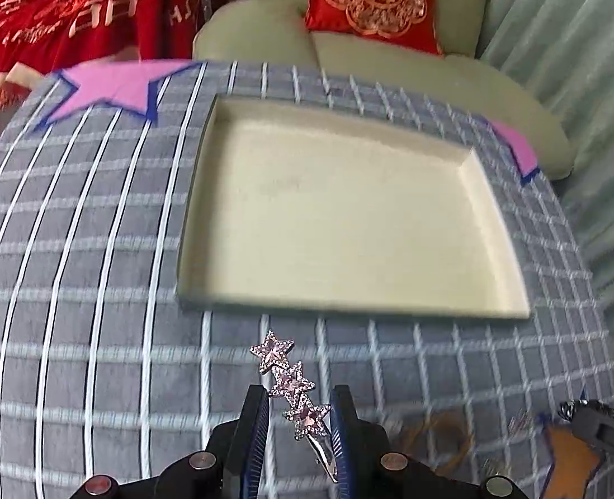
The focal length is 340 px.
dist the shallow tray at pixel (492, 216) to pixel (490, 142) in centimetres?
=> ~19.7 centimetres.
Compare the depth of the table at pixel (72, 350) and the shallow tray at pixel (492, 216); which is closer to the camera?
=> The table.
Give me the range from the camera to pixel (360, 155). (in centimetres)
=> ~33.5 centimetres.
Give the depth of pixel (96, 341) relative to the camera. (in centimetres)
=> ~19.0 centimetres.
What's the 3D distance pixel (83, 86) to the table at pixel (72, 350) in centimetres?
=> ~32.7 centimetres.
